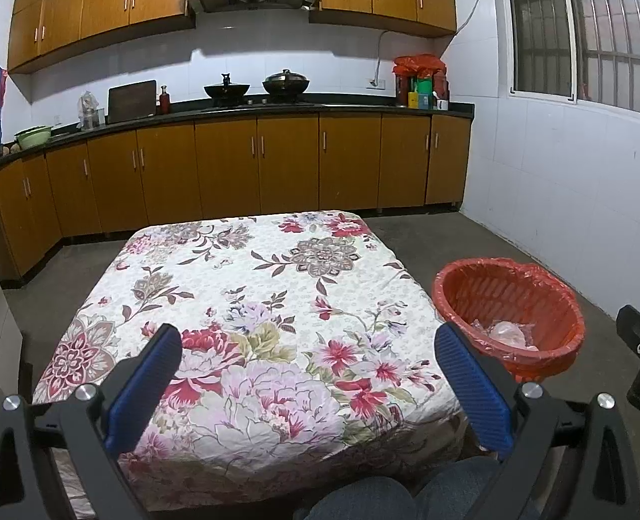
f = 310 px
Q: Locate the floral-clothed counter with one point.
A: (231,276)
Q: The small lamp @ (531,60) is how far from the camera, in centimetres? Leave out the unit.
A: No small lamp in this image.
